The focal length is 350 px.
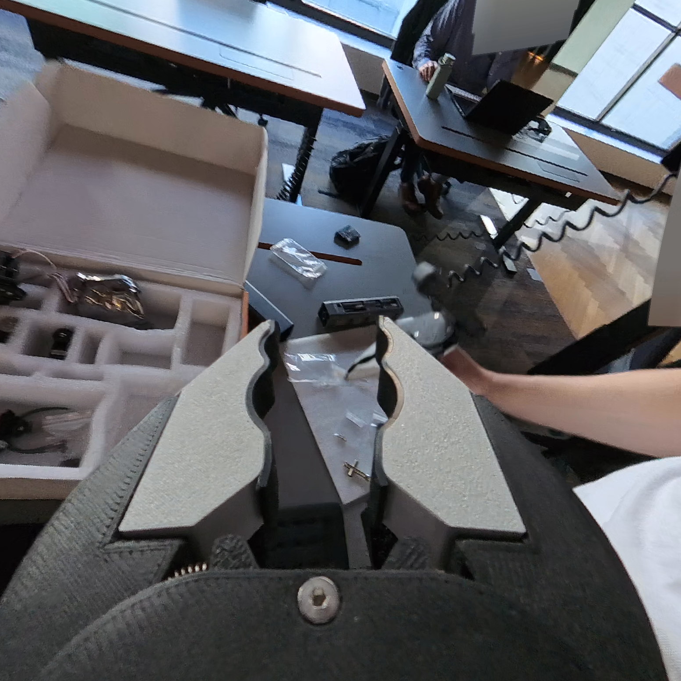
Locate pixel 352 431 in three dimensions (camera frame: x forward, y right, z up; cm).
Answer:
(55.9, 1.8, -14.8)

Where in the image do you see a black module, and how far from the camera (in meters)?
(360, 308), 0.675 meters

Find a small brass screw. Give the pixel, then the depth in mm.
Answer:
[355,470], 517 mm

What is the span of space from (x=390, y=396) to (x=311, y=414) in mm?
466

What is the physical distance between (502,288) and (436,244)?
1.642 ft

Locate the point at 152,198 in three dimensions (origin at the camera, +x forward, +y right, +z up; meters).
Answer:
(0.570, -0.304, 0.227)

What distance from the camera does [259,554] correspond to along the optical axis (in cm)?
40.3

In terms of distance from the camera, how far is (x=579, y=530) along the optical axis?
0.062m

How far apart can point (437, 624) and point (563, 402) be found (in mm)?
480

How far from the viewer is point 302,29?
1633 millimetres

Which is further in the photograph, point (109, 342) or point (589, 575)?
point (109, 342)

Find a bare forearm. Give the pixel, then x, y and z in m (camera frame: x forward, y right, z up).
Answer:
[591,397], at (0.430, 0.301, -0.071)

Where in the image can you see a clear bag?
(298, 256)

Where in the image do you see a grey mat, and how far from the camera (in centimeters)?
(319,415), 55.4 centimeters

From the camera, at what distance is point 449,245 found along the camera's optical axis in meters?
2.358

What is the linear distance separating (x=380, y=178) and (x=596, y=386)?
177.8 cm

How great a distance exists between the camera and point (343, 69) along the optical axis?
1530mm

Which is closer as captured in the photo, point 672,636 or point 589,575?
point 589,575

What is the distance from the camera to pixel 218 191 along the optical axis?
632mm

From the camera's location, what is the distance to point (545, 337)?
2.134 metres

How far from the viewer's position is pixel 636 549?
0.226m
